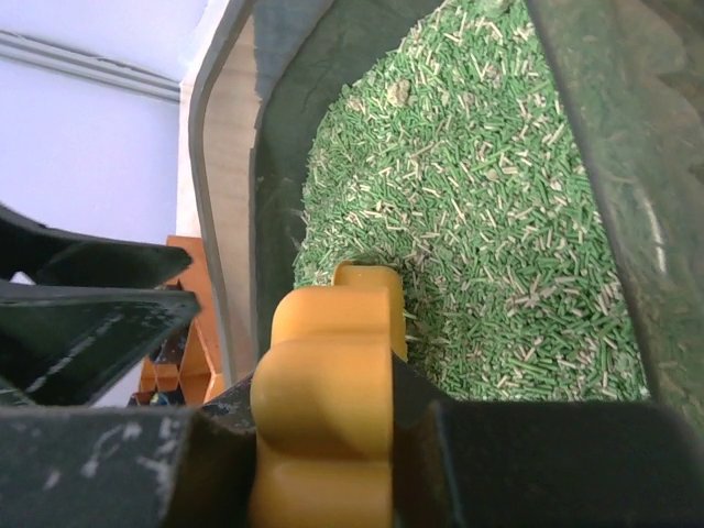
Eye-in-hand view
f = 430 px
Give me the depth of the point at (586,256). Approx. 0.159 m.
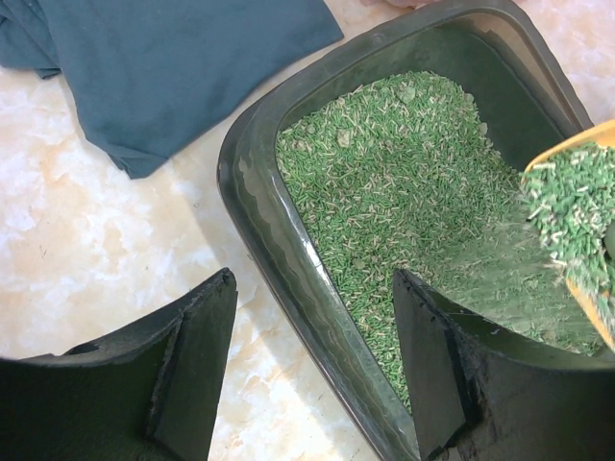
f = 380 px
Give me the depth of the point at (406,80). Approx. 0.332 m.
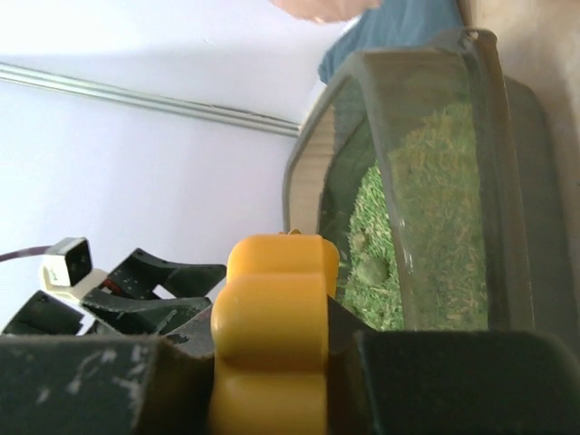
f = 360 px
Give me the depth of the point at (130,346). Approx. 0.034 m.
